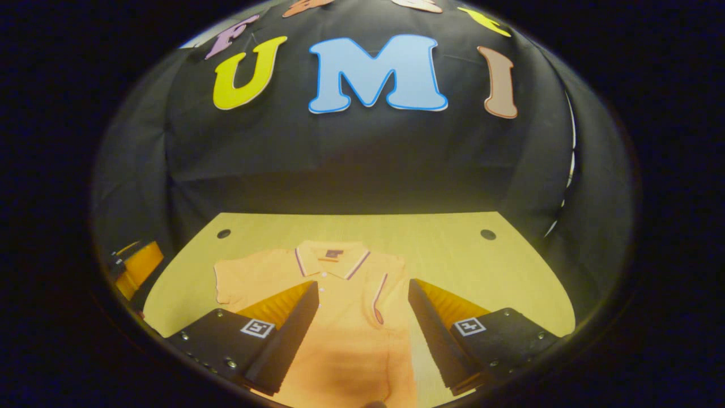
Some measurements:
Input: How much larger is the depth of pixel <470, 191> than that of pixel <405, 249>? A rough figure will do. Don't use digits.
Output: three inches
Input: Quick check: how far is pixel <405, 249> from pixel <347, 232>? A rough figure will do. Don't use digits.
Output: seven inches
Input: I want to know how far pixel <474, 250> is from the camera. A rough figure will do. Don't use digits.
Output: sixteen inches
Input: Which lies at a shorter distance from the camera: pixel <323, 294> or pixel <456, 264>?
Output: pixel <323, 294>
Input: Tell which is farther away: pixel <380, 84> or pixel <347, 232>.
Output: pixel <347, 232>
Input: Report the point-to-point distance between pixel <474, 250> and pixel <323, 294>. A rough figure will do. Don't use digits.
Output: sixteen inches
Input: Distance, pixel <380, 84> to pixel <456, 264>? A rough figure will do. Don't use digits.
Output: twenty-one inches
